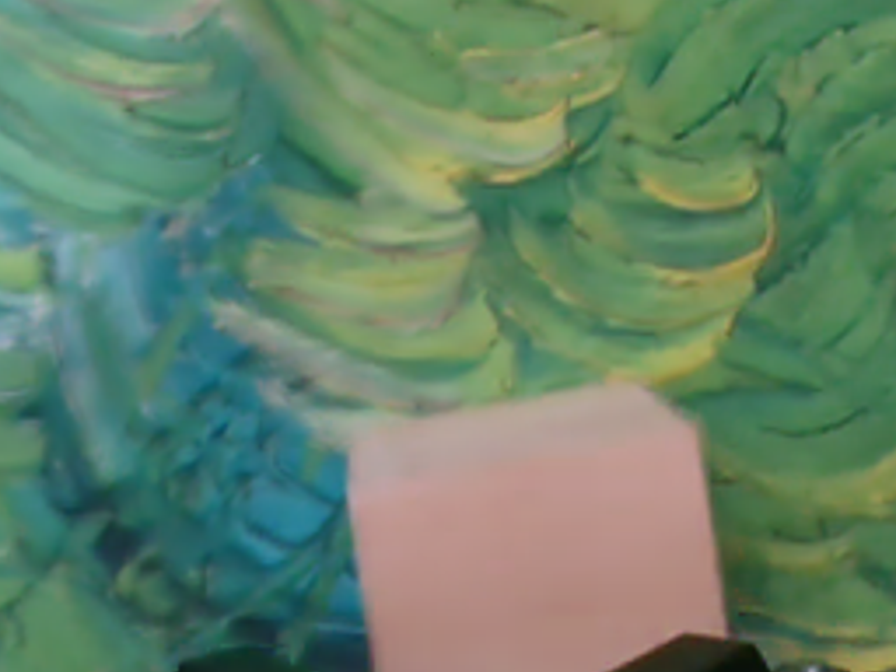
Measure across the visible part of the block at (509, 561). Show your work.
Actual span ~ 6.0 cm
Edge pixels: (361, 585), (707, 531)
Span in pixels = sqrt((707 - 361)**2 + (585 - 531)**2) = 350 px
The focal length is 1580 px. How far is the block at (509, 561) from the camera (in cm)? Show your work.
Distance from the camera = focal length * actual span / span in pixels = 1580 * 6.0 / 350 = 27.1 cm
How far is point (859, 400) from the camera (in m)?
0.333
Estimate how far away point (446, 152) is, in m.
0.323
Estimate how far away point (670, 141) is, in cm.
32.8
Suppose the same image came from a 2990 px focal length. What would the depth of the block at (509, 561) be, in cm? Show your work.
Distance from the camera = focal length * actual span / span in pixels = 2990 * 6.0 / 350 = 51.3 cm
